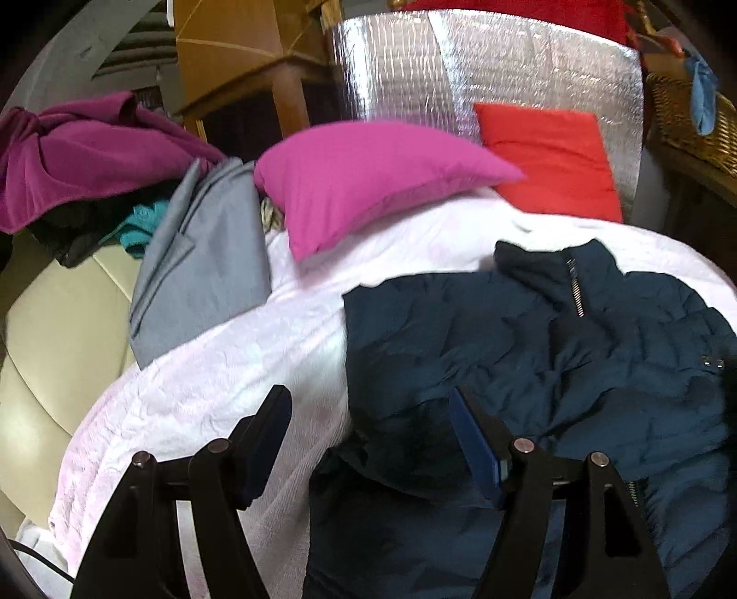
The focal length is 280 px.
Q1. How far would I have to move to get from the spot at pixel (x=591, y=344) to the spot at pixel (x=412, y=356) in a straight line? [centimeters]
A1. They're about 13.9 centimeters apart.

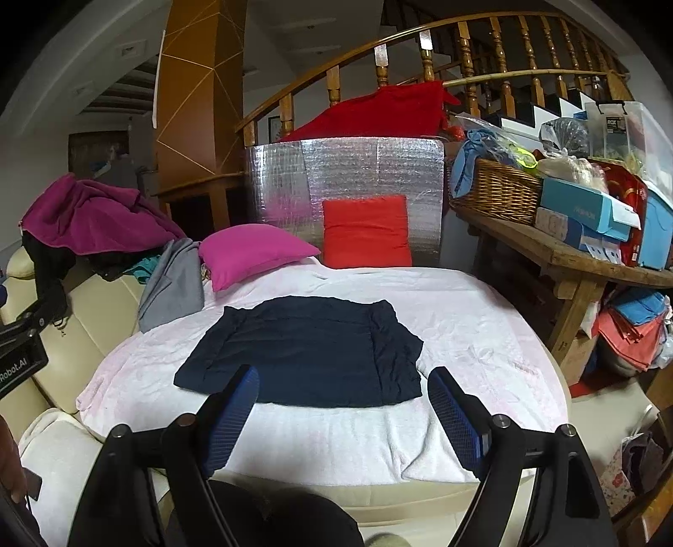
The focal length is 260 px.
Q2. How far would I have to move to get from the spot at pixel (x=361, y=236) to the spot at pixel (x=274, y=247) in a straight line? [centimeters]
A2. They're about 42.8 centimeters apart.

